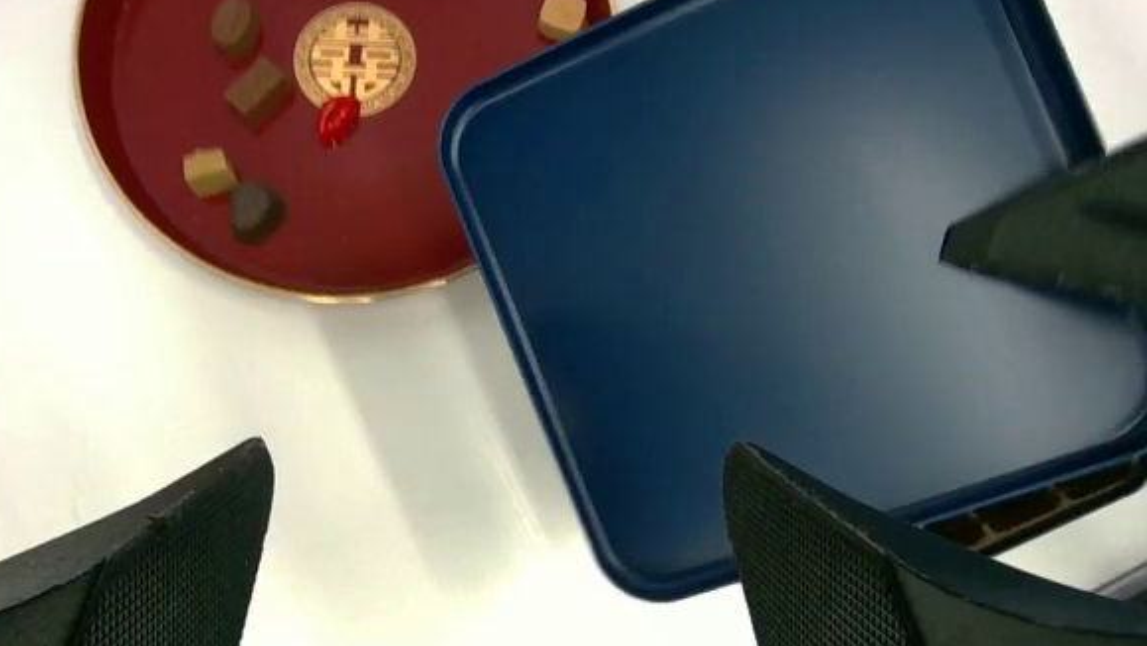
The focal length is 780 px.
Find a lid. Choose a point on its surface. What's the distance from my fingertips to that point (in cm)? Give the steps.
Where the fingertips would meet: pixel (497, 462), depth: about 14.9 cm
Lid: pixel (791, 264), depth: about 25.7 cm
Forward = object depth - fingertip depth = 25.7 - 14.9 = 10.8 cm
Right of the fingertips: about 9.5 cm
Down from the fingertips: about -5.2 cm
Straight-line distance = sqrt(forward^2 + right^2 + down^2) = sqrt(10.8^2 + 9.5^2 + (-5.2)^2) = 15.3 cm
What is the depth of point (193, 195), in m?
0.43
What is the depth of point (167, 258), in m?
0.43
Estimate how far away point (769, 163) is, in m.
0.26
